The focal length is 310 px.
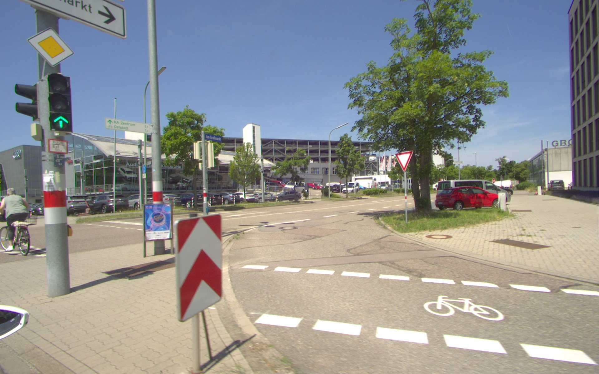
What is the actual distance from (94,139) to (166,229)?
1722 inches

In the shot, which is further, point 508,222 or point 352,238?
point 508,222

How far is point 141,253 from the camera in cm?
793

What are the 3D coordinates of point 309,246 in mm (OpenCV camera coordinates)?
(250, 1438, 8446)

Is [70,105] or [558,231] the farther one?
[558,231]

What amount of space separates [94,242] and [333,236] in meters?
7.97

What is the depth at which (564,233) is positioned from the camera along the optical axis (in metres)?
9.18

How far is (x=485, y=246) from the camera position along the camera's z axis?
26.4 ft

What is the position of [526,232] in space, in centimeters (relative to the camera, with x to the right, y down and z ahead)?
(719, 122, 971)

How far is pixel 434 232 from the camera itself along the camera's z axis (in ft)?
34.8

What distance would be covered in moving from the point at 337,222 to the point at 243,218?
240 inches

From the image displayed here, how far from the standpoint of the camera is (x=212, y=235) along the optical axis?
10.8 metres

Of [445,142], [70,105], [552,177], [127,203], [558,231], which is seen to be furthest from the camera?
[552,177]

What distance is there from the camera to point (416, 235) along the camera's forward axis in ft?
33.7

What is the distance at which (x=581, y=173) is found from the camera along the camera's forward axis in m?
37.6

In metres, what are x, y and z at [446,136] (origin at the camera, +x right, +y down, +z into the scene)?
(5.95, -2.19, 12.42)

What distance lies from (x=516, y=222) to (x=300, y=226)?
8575 mm

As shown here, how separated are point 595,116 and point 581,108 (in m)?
7.78

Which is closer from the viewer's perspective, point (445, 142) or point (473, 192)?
point (445, 142)

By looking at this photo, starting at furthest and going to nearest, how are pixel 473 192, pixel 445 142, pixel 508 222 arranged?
pixel 473 192 → pixel 445 142 → pixel 508 222

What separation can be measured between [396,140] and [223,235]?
28.4 feet

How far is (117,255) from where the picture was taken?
766cm

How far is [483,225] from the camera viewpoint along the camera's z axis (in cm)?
1171
